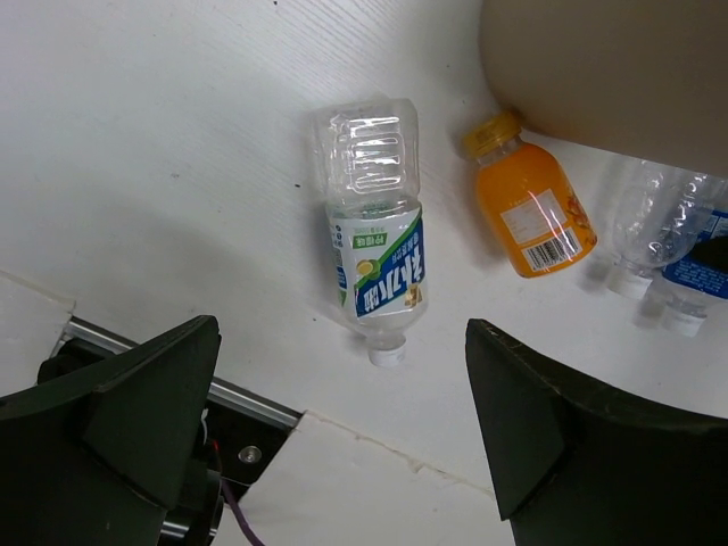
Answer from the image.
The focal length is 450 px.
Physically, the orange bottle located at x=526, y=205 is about five inches in length.
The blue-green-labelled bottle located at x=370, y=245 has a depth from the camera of twelve inches.
